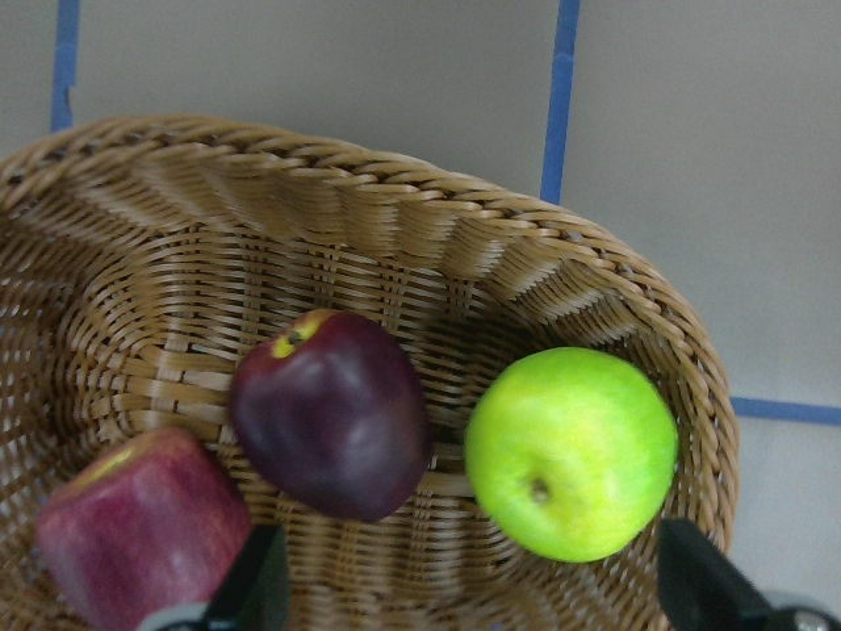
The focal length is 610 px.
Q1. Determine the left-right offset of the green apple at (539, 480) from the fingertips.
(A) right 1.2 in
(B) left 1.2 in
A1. (A)

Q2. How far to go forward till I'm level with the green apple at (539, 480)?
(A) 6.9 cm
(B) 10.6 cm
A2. (A)

